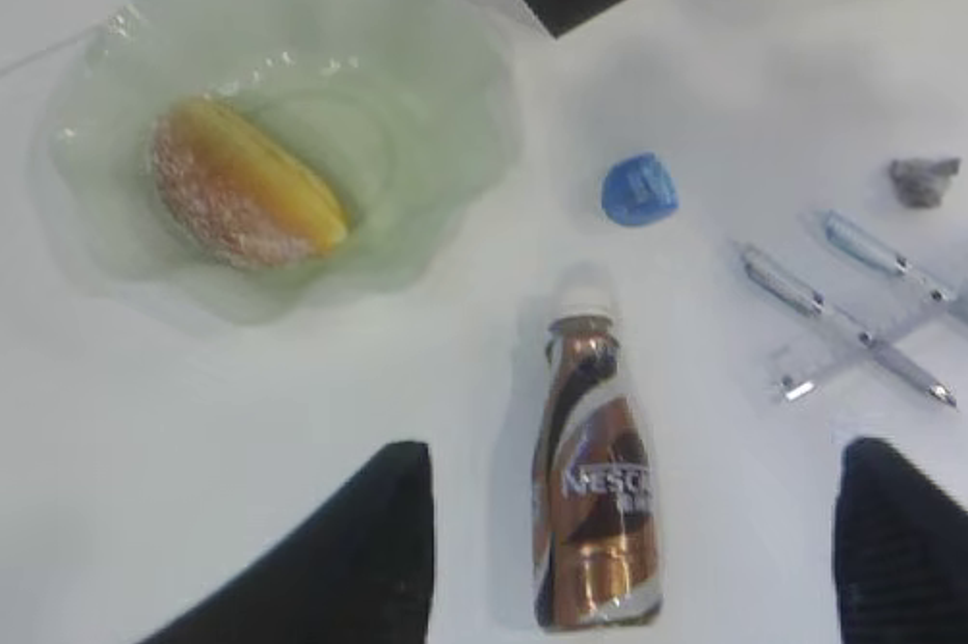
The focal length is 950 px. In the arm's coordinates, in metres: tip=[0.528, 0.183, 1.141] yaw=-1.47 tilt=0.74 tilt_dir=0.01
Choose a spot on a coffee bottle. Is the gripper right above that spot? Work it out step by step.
Coffee bottle: pixel (592, 509)
Where the gripper would land: (565, 588)
Error right in the image ≈ 0.011 m
Error up in the image ≈ 0.033 m
Image right, in the arm's axes = (cos(yaw), sin(yaw)) = (cos(-1.47), sin(-1.47)) = (0.101, -0.995)
Image up, in the arm's axes = (-sin(yaw), cos(yaw)) = (0.995, 0.101)
Move = error right * image right + error up * image up = 0.011 * (0.101, -0.995) + 0.033 * (0.995, 0.101) = (0.034, -0.008) m
Goal = tip + move = (0.528, 0.183) + (0.034, -0.008) = (0.562, 0.175) m
Length of the move = sqrt(0.034^2 + (-0.008)^2) = 0.035 m
Lined up (within 0.02 m)? 0.035 >= 0.02, so no
